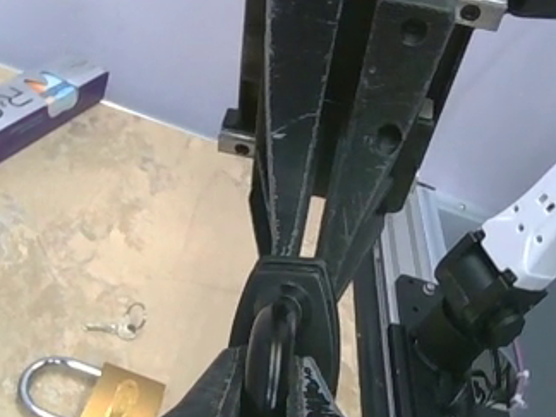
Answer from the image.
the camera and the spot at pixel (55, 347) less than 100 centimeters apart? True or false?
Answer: True
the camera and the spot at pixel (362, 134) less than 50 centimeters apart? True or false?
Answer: True
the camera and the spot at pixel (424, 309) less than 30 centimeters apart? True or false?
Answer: False
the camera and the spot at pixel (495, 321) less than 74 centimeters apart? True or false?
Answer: True
